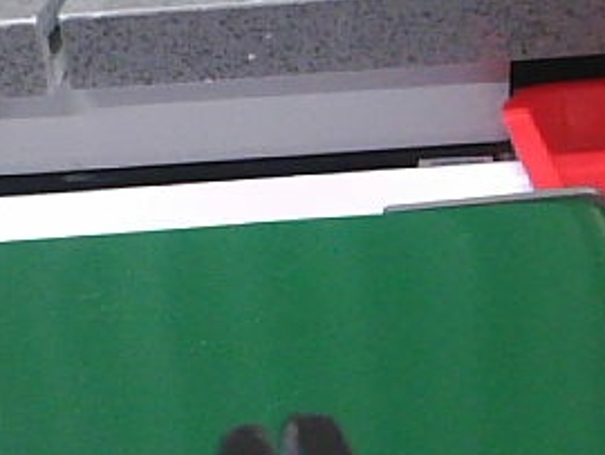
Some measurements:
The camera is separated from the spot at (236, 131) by 56.3 cm.
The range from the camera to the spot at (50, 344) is 33.1 cm.
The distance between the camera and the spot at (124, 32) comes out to 52.2 cm.
